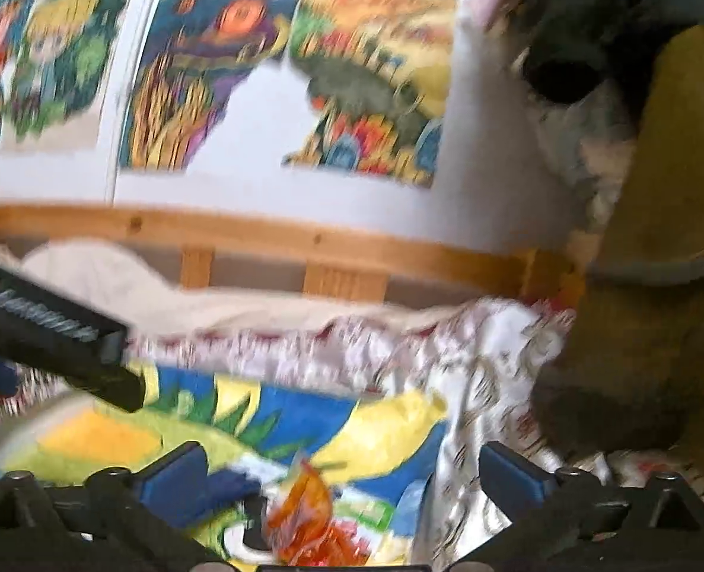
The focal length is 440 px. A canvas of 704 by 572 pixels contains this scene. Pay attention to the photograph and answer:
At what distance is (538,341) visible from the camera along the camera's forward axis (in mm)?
428

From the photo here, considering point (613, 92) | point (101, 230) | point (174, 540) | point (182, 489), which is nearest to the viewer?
point (174, 540)

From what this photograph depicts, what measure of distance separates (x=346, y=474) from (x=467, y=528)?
0.11m

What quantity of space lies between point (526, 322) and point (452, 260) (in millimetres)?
205

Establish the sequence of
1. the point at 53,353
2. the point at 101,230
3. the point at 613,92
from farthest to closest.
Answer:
the point at 101,230 → the point at 613,92 → the point at 53,353

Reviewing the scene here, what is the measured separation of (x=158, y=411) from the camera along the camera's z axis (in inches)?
15.94

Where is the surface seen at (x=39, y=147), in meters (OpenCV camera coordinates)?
(-0.575, -0.279, 0.648)

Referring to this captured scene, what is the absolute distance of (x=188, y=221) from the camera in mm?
624

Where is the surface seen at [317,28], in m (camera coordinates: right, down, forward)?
(-0.054, -0.425, 0.637)

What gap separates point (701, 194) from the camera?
0.734 feet

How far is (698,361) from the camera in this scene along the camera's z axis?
249mm

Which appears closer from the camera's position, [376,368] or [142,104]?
[376,368]

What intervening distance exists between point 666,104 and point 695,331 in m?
0.17

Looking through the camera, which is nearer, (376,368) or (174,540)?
(174,540)

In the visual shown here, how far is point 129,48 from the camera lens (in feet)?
2.06

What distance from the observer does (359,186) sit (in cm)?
68.3

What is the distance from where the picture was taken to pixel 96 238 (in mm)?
619

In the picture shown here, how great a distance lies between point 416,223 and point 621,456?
0.50m

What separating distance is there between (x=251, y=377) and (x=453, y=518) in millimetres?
276

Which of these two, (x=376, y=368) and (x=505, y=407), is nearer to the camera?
(x=505, y=407)

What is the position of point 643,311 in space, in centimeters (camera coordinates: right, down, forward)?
(19.2, 1.1, 24.6)

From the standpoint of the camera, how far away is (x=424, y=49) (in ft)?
2.12

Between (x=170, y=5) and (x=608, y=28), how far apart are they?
68.3 centimetres
